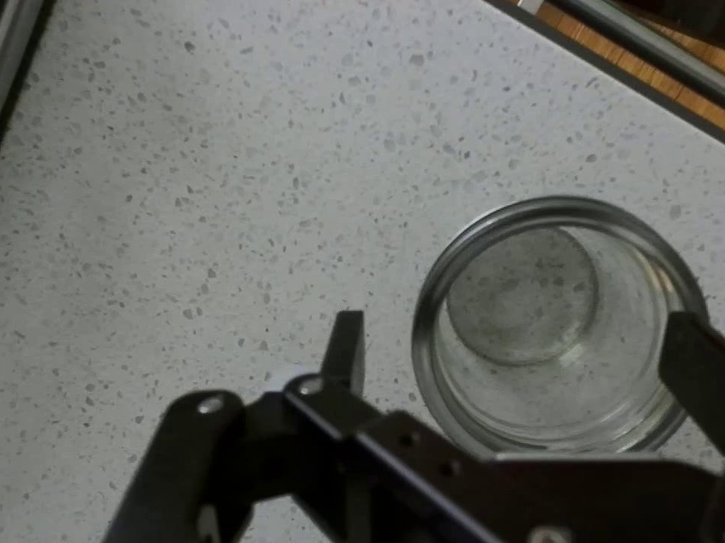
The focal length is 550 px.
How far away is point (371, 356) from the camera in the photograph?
238mm

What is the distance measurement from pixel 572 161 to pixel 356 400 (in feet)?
0.496

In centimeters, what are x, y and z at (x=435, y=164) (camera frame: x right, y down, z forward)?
(2.9, -4.3, 22.0)

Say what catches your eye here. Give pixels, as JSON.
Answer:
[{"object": "ring", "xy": [427, 332]}]

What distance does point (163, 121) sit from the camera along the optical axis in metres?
0.227

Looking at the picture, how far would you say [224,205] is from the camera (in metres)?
0.232

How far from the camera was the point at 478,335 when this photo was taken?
230 mm

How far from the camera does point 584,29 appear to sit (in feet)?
0.919

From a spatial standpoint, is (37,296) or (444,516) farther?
(37,296)

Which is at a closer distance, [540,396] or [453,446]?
[453,446]

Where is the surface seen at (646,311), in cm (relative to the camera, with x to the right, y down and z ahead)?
(11.7, 1.6, 21.9)

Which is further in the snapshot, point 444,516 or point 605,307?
point 605,307

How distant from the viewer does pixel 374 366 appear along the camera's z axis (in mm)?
239

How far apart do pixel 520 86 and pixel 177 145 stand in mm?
138

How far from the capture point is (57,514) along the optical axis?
0.267 m

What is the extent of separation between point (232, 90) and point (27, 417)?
6.74 inches

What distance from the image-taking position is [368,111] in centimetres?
21.9

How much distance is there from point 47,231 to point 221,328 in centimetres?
8.1
